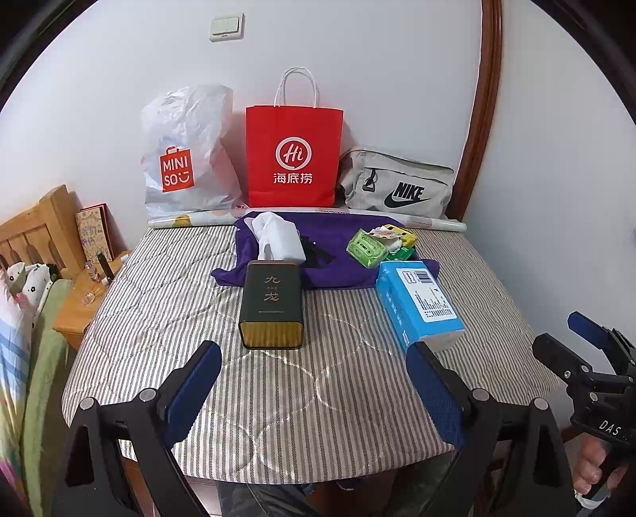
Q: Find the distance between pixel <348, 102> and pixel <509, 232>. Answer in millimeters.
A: About 618 millimeters.
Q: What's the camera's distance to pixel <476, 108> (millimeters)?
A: About 537 millimeters.
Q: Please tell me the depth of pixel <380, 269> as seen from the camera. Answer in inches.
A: About 15.9 inches.
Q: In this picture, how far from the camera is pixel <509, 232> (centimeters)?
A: About 56.9 centimeters.
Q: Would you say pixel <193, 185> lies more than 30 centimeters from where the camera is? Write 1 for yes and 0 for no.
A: 1
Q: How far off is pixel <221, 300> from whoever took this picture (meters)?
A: About 0.382 meters.
